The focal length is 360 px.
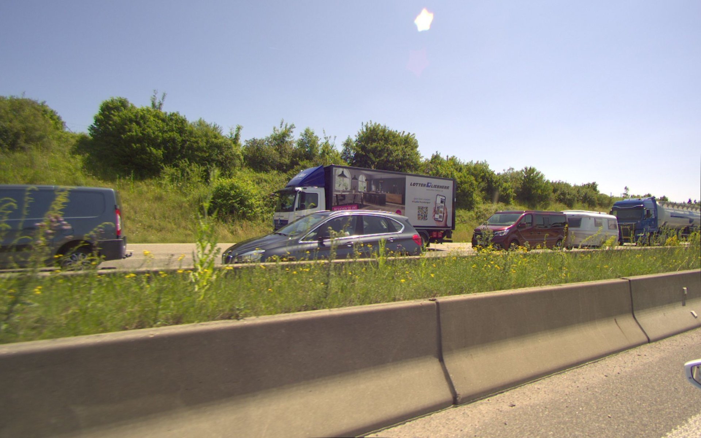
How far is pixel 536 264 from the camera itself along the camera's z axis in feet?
17.9

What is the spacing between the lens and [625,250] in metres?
6.96

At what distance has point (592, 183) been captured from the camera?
7271 centimetres

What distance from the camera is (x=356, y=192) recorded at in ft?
51.7

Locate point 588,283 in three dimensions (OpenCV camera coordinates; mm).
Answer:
(2897, 731, 4426)

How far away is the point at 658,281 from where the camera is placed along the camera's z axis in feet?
17.7

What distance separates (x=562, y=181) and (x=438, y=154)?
25.5m

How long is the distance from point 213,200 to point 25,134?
13.2 metres

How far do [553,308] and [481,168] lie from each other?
46136mm

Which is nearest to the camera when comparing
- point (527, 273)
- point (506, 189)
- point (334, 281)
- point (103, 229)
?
point (334, 281)

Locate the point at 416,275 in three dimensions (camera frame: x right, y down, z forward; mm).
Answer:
(690, 568, 3915)

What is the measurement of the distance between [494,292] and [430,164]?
40.3 meters

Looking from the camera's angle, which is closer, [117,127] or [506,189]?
[117,127]

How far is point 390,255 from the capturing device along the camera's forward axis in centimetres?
488

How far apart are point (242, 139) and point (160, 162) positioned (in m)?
7.92

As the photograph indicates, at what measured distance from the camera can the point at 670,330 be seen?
5.11 metres

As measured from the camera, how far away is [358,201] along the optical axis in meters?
15.8

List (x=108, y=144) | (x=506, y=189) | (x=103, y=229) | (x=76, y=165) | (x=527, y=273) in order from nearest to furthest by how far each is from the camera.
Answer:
(x=527, y=273), (x=103, y=229), (x=76, y=165), (x=108, y=144), (x=506, y=189)

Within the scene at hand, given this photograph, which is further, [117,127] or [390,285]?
[117,127]

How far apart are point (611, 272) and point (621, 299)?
0.43m

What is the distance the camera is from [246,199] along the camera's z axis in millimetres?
25471

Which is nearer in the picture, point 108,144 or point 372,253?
point 372,253

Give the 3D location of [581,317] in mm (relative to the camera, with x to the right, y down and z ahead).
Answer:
(2731, 1097, 4293)
